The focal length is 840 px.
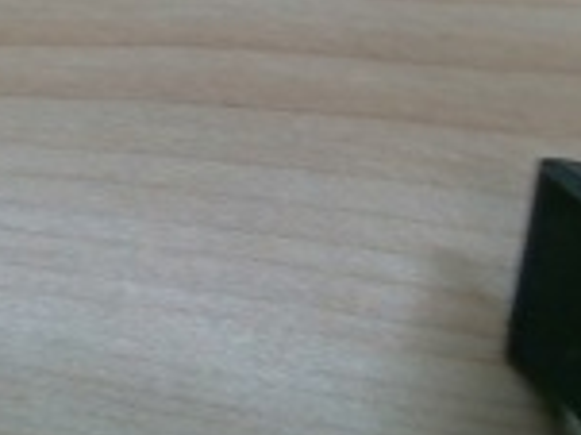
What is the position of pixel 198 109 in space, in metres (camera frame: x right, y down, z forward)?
(-0.013, -0.015, 0.114)

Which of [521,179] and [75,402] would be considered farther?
[521,179]

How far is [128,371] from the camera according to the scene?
3.87 inches

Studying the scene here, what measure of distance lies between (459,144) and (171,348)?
0.05 meters

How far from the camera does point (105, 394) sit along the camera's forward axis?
97 mm

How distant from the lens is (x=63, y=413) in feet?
0.31

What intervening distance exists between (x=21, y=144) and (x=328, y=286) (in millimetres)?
43

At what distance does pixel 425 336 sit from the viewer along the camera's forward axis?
108 mm

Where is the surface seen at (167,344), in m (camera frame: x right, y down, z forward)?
(-0.015, 0.015, 0.101)

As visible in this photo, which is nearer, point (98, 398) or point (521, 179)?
point (98, 398)

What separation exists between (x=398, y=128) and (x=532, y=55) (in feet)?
0.08

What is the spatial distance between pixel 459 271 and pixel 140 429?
44 mm

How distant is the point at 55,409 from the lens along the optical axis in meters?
0.09

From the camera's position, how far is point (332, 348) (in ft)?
0.34

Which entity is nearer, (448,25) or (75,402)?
(75,402)

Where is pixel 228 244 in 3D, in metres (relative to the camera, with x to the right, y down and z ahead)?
(-0.008, 0.003, 0.107)

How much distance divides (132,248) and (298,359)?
2.4 cm

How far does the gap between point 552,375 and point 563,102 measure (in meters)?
0.04

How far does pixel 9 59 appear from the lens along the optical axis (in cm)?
11.1

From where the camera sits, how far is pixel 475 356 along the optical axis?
4.28 inches

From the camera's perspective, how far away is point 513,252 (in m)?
0.12
